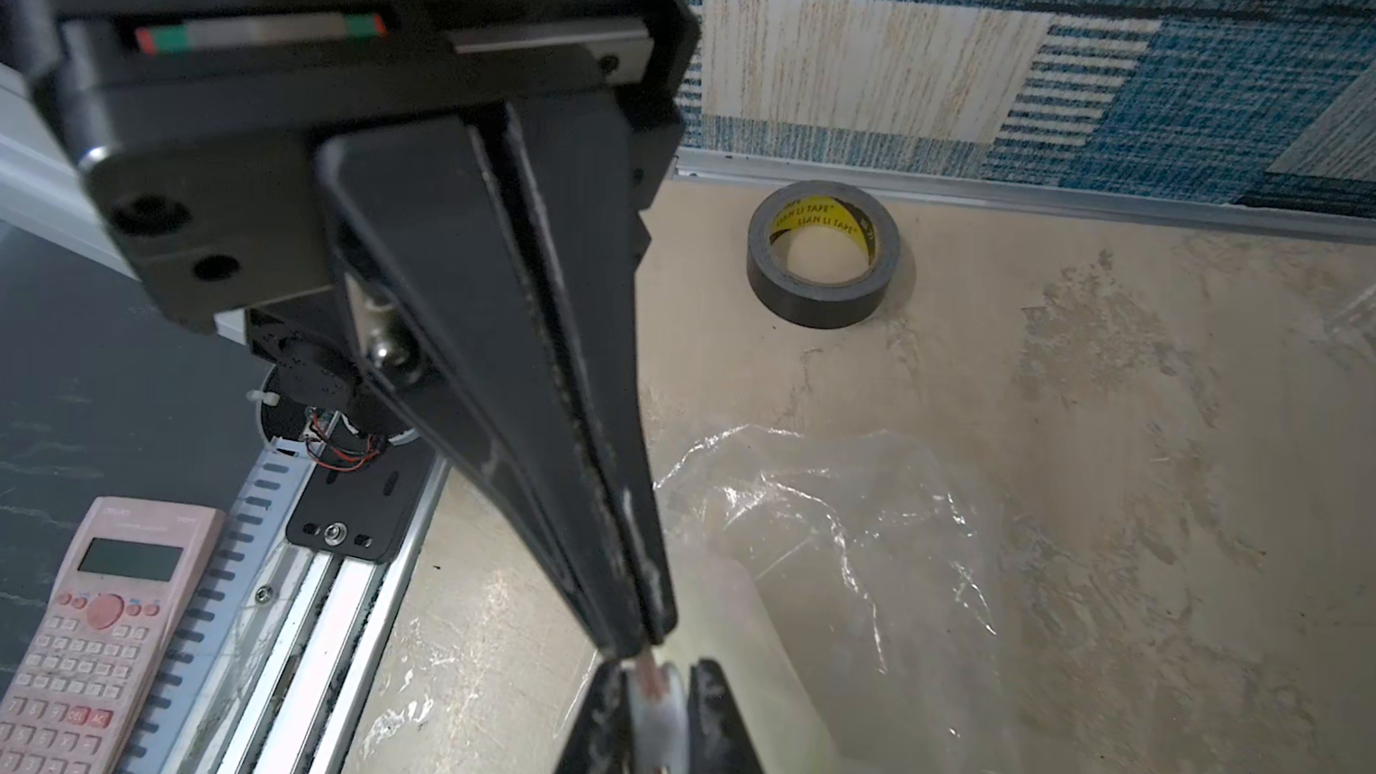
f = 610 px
Which of the tape roll or the pink calculator would come nearer the other if slid leftward in the camera's view?
[A] the pink calculator [B] the tape roll
Answer:
[B] the tape roll
If the pink calculator were turned to face away from the tape roll, which way would it face in the image, right or left?
[A] left [B] right
Answer:
[A] left
If this photo were flipped upside down, would the pink calculator appear above the tape roll?
[A] yes [B] no
Answer:
[A] yes
